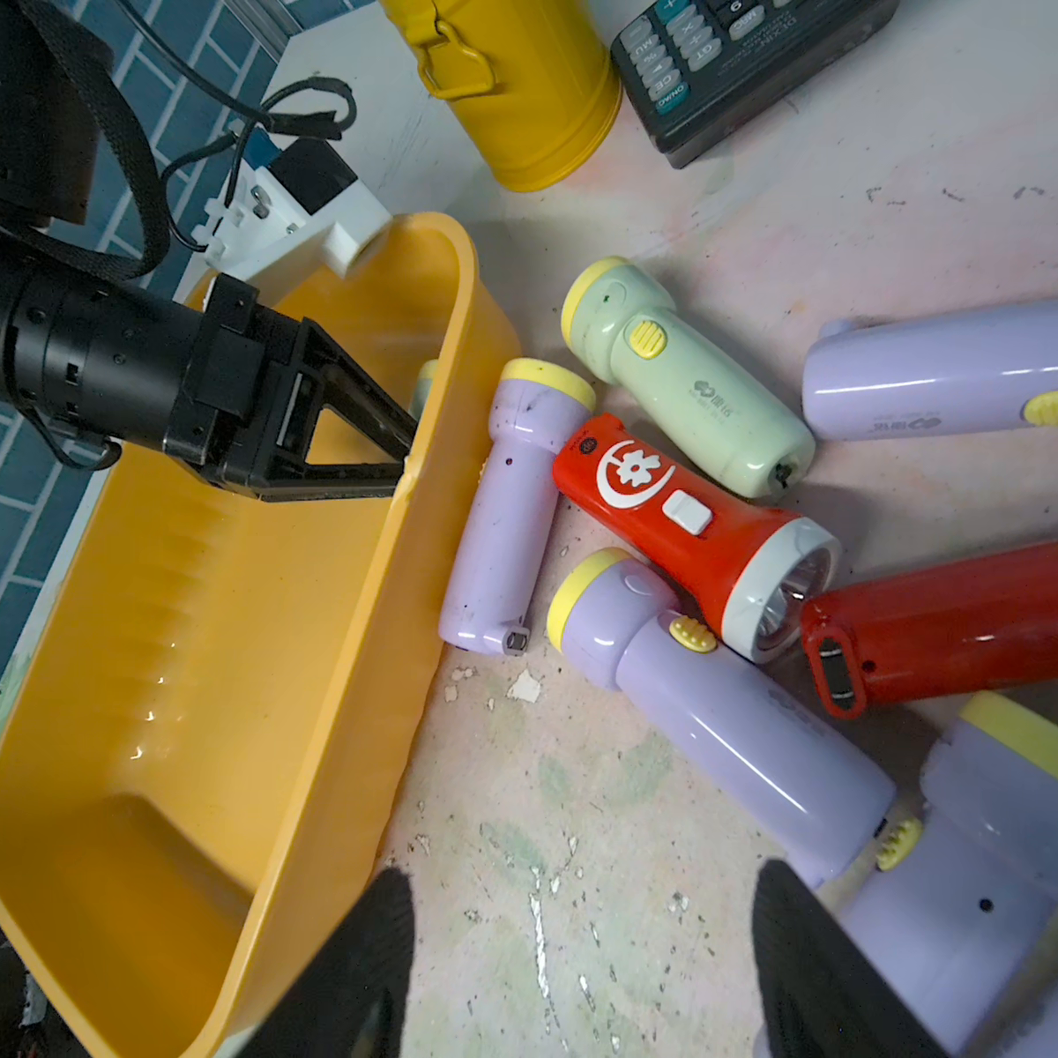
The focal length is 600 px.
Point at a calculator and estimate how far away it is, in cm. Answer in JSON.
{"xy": [708, 60], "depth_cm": 29.3}
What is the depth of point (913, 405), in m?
0.20
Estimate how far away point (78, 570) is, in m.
0.34
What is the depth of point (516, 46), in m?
0.29
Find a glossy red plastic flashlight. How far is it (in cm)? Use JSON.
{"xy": [748, 556], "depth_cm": 19.3}
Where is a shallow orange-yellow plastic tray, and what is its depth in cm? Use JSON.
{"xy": [197, 769], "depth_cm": 35.5}
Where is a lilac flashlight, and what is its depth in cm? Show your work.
Location: (543, 398)
Endpoints: (475, 497), (552, 519)
Size in the image = √((552 - 475)² + (519 - 497)²) = 80 px
True size ≈ 3.5 cm
Depth = focal length × true size / size in the image = 600 × 3.5 / 80 = 26.2 cm
